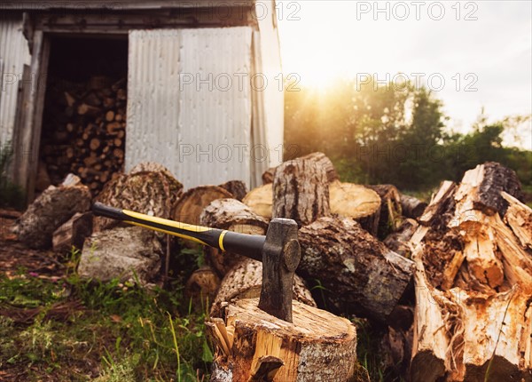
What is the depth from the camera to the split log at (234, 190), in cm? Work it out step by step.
Opposite edges: (221, 184), (241, 200)
Physical size across the view ≈ 29.9 cm
Size in the image = sqrt((241 - 221)^2 + (200 - 184)^2) = 26 px
Focal length ≈ 350 px
Distance from the camera = focal length * physical size / size in the image = 350 * 29.9 / 26 = 402.5 cm
